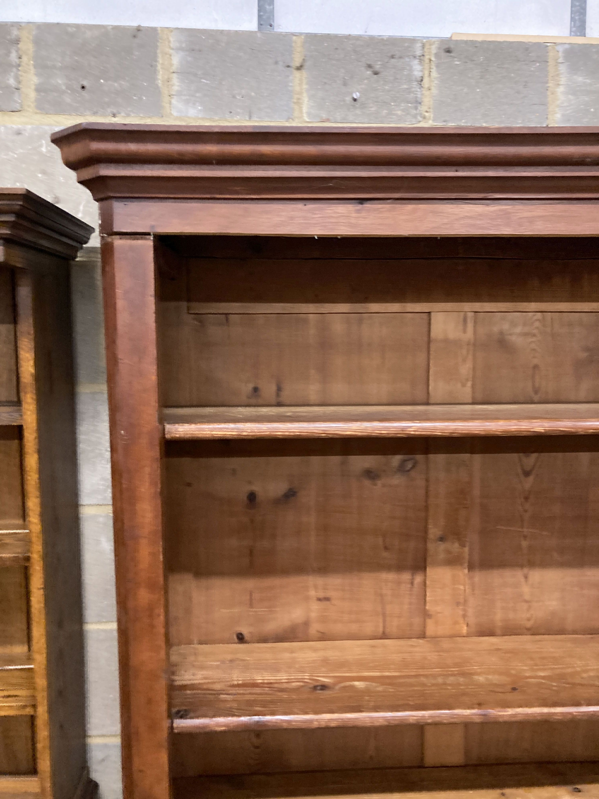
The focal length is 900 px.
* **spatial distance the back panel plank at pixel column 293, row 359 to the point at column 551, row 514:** 0.5 meters.
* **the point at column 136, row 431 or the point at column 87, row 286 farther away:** The point at column 87, row 286.
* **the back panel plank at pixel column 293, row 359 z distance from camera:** 1.4 meters.
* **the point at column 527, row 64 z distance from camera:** 1.4 meters.
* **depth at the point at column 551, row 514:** 1.5 meters.
